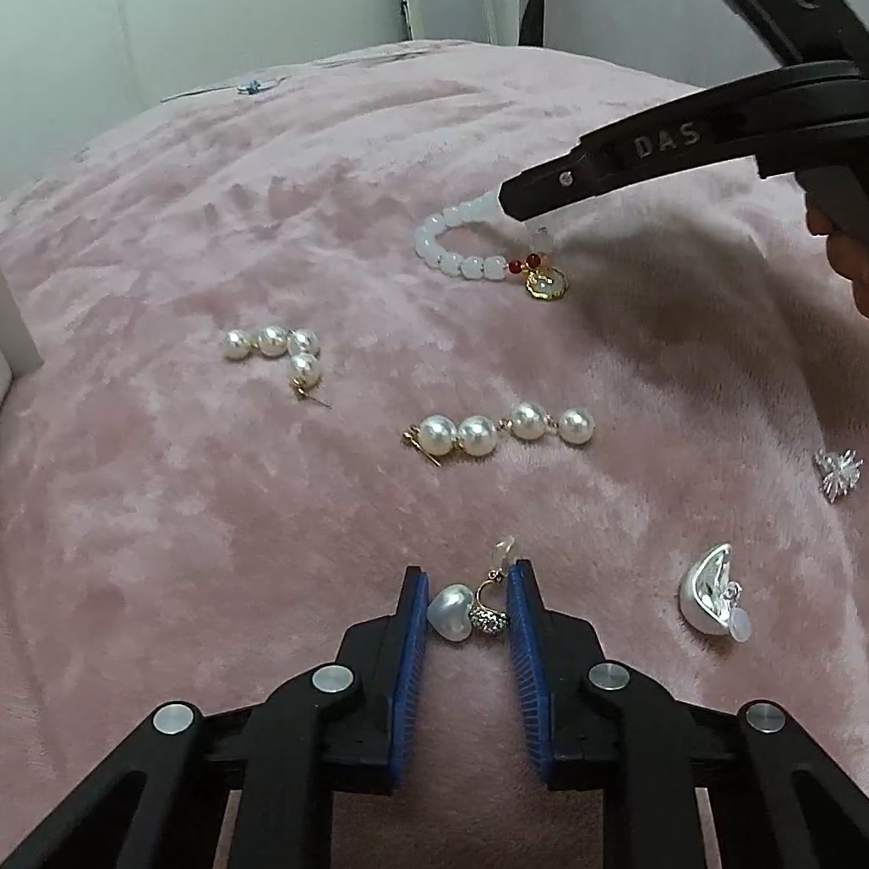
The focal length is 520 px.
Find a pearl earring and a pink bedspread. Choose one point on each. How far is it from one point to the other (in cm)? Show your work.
Pearl earring: pixel (437, 434), depth ≈ 15.4 cm
Pink bedspread: pixel (174, 526), depth ≈ 13.4 cm
Offset across the image ≈ 8.1 cm
Depth offset = 15.4 - 13.4 = 2.0 cm
Distance = sqrt(offset across the image^2 + depth offset^2) = sqrt(8.1^2 + 2.0^2) = 8.3 cm
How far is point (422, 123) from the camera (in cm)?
33.6
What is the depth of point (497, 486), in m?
0.15
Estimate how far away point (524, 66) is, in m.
0.47
